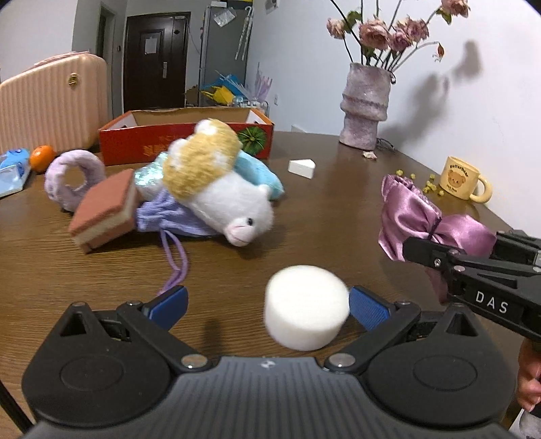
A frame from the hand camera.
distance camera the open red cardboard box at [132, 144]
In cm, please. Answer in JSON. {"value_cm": 38.6}
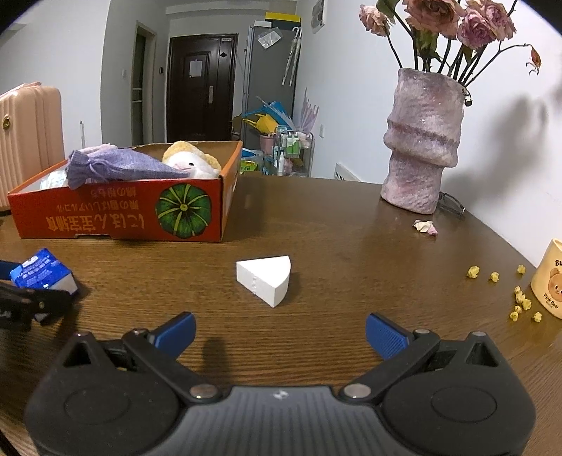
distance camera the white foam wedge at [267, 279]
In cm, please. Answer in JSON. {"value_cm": 19.1}
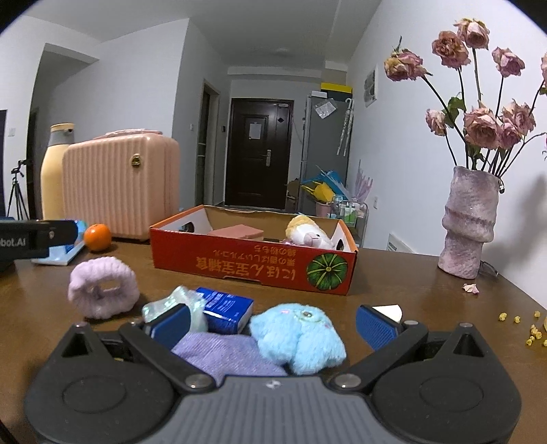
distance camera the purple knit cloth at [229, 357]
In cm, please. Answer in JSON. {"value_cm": 18.2}
